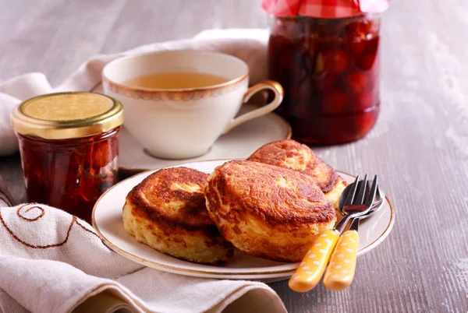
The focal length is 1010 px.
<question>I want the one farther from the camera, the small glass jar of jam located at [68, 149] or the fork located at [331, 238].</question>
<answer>small glass jar of jam</answer>
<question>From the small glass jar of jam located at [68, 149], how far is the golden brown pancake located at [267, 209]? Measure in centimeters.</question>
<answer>16.0</answer>
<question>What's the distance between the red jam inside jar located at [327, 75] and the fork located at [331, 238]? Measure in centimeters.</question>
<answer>24.6</answer>
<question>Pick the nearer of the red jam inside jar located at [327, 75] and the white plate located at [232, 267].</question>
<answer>white plate</answer>
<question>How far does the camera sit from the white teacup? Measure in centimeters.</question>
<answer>76.4</answer>
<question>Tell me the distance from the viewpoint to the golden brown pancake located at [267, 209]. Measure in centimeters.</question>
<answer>59.1</answer>
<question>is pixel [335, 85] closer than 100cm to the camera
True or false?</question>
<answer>True</answer>
